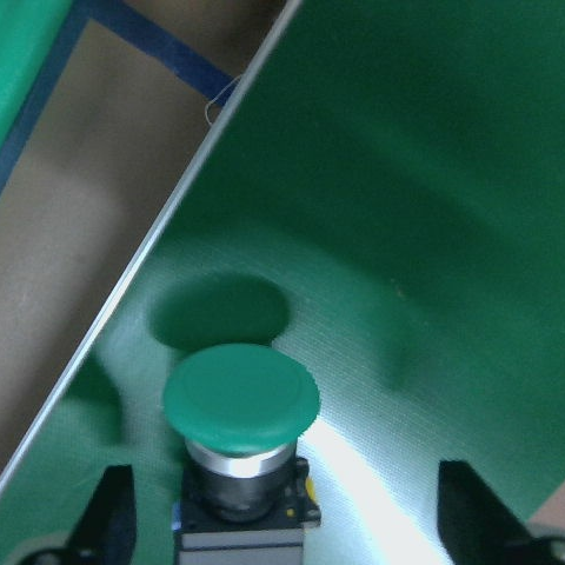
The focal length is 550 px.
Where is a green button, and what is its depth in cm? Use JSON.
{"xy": [236, 397], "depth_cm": 13.2}
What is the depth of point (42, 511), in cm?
16.2
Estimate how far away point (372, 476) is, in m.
0.17
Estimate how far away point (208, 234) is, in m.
0.14
